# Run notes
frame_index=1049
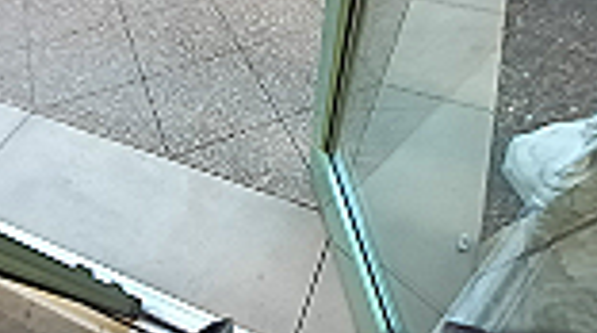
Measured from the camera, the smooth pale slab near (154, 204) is 1.32 m away.
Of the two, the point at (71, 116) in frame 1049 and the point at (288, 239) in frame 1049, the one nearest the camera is the point at (288, 239) in frame 1049.
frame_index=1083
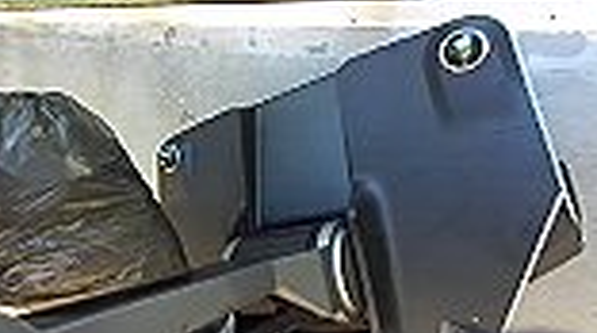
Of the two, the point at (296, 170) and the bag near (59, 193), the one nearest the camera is the bag near (59, 193).
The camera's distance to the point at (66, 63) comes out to 1.46 m.
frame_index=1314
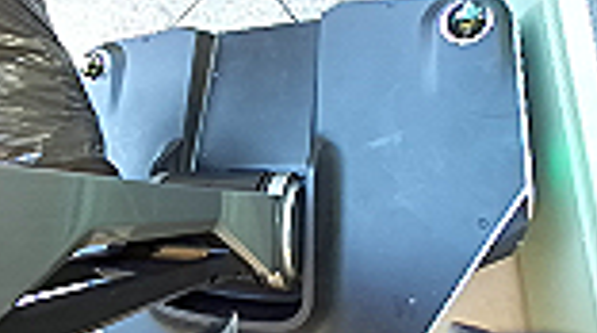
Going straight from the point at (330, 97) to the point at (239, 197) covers 0.21 m.
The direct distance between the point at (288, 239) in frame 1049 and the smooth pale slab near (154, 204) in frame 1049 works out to 0.53 m.
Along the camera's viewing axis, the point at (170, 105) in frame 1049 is 1.53 m out.
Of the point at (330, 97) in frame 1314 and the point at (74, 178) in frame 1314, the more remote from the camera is the point at (330, 97) in frame 1314.
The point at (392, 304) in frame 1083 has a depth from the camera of 0.43 m.
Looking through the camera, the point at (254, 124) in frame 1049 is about 1.47 m away.
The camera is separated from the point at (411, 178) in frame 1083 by 0.45 m.
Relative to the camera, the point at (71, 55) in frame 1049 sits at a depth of 1.68 m.
